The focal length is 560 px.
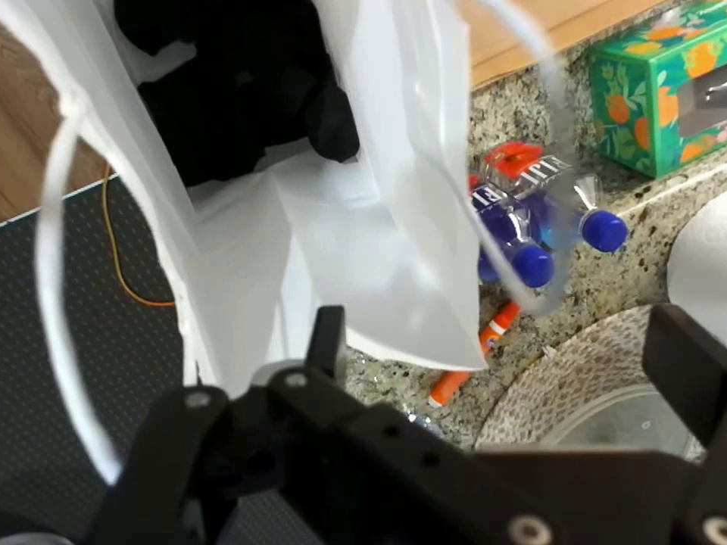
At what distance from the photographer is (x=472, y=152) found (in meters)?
0.553

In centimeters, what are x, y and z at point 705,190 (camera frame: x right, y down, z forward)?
(32.8, -7.9, 51.6)

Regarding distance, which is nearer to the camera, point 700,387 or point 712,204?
point 700,387

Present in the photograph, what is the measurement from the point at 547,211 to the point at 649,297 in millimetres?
184

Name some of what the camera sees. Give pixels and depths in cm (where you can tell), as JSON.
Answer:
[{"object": "bag", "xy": [393, 197]}, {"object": "orange pen-like stick", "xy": [498, 325], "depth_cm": 49.5}]

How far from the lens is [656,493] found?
8.4cm

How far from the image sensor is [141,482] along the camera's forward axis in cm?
8.8

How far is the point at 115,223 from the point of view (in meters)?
1.275

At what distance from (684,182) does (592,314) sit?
151mm

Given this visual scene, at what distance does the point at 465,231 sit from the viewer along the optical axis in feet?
0.710

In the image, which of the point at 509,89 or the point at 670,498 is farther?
the point at 509,89

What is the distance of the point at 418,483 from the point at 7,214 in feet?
4.514

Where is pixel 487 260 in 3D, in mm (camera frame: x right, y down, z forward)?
(104, -11, 459)

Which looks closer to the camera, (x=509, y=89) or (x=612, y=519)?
(x=612, y=519)

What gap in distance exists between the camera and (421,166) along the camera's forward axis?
0.232 metres

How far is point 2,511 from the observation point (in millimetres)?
1465

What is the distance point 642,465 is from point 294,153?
0.415 m

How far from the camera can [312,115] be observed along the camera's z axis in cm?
42.4
